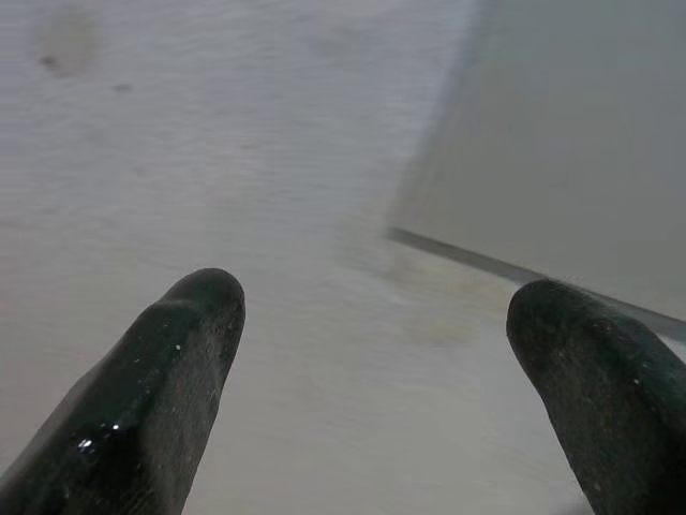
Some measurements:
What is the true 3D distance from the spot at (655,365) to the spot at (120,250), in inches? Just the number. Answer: 7.3
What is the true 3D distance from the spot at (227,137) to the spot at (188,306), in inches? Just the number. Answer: 4.1
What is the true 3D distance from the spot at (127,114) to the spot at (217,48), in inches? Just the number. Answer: 1.6
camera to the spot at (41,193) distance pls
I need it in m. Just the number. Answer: 0.171
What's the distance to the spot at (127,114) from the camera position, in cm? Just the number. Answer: 15.9
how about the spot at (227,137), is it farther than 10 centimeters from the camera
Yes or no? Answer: yes
